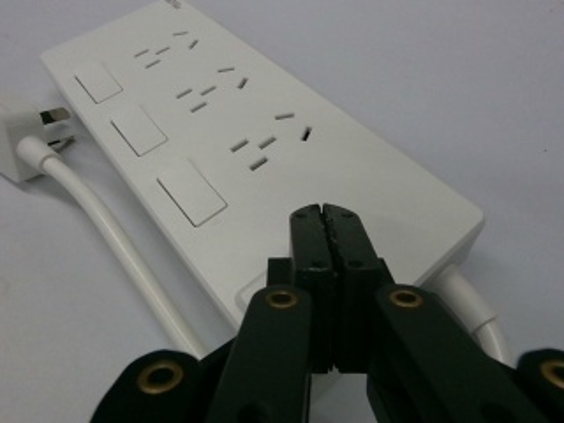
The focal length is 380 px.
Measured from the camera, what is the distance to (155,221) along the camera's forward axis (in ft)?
0.445

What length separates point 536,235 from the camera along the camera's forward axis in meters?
0.145

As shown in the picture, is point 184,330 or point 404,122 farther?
point 404,122

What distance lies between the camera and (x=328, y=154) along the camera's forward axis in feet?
0.473

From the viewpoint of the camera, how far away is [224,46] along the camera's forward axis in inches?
7.42

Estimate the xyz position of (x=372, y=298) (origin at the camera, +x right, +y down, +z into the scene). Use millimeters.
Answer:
(17, 16, 72)

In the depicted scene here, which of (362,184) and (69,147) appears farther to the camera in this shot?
(69,147)

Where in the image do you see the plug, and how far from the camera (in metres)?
(2,136), 0.163 metres

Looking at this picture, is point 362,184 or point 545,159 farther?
point 545,159

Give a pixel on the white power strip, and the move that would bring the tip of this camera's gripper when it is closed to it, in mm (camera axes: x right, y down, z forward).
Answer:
[259,150], offset (-19, -30, 36)

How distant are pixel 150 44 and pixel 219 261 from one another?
5.26 inches

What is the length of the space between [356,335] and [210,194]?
8.0 cm

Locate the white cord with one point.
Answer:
(122,242)

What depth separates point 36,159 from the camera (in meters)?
0.162

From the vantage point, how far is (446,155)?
0.171 meters

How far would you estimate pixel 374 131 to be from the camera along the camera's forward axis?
0.600 ft

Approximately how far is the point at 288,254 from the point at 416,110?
0.113 meters

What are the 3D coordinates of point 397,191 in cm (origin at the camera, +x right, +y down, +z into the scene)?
(4.0, -0.7, 13.2)

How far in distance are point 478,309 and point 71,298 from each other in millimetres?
146

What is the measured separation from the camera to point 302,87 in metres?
0.167
